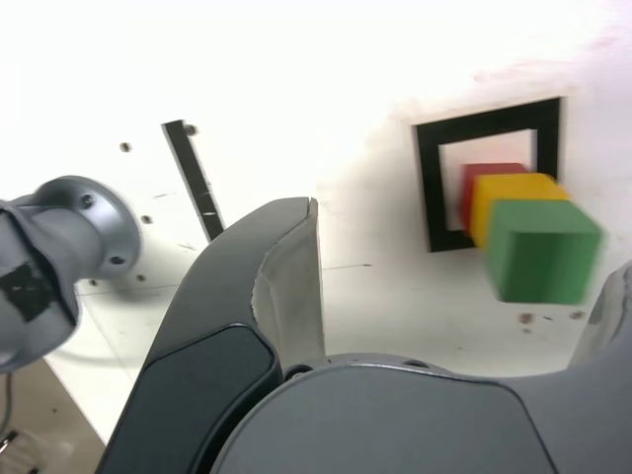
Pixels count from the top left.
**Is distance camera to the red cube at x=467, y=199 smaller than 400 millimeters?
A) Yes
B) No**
A) Yes

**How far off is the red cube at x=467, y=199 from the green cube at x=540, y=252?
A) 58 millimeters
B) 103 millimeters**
B) 103 millimeters

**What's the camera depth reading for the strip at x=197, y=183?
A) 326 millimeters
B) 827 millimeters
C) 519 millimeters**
A) 326 millimeters

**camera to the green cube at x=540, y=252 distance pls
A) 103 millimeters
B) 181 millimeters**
B) 181 millimeters

